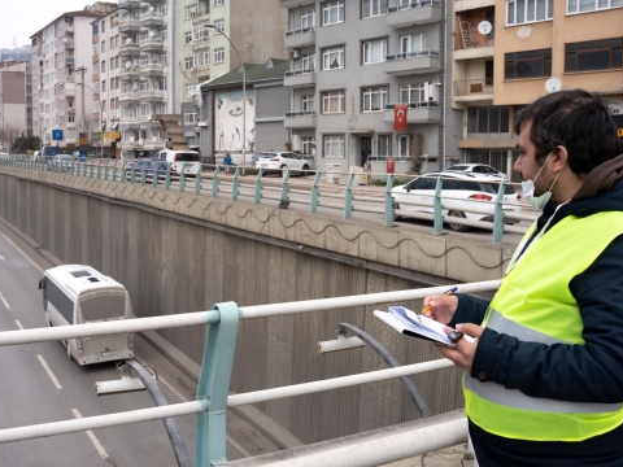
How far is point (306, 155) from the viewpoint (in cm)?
5078

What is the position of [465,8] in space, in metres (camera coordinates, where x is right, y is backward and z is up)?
(8.07, -39.82, 11.84)

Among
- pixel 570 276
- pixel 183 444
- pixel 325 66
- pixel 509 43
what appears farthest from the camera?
pixel 325 66

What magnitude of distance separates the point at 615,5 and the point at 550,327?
112 ft

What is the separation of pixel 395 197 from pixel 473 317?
12.4 meters

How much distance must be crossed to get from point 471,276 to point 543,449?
401 inches

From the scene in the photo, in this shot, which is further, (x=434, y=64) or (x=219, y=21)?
(x=219, y=21)

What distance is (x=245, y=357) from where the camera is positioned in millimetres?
20566

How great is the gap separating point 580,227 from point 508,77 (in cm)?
3707

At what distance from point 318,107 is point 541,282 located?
4806cm

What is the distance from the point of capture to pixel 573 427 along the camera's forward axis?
2159mm

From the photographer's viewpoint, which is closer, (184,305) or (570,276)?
(570,276)

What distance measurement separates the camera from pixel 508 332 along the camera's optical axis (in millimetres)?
2230

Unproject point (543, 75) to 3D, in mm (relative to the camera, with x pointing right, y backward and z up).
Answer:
(10896, -35850, 7428)

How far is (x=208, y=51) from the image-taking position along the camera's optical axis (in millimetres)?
68715

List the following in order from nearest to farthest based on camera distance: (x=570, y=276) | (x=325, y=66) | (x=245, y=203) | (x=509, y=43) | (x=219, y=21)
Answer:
(x=570, y=276)
(x=245, y=203)
(x=509, y=43)
(x=325, y=66)
(x=219, y=21)

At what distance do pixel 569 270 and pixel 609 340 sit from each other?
21cm

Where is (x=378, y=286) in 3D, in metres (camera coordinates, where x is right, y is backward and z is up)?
(1.31, -14.83, -1.03)

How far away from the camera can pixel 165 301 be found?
2790cm

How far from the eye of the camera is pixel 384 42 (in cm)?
4464

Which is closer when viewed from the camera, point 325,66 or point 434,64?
point 434,64

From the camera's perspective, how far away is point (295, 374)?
17922mm

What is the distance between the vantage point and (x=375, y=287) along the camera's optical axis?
48.9 feet
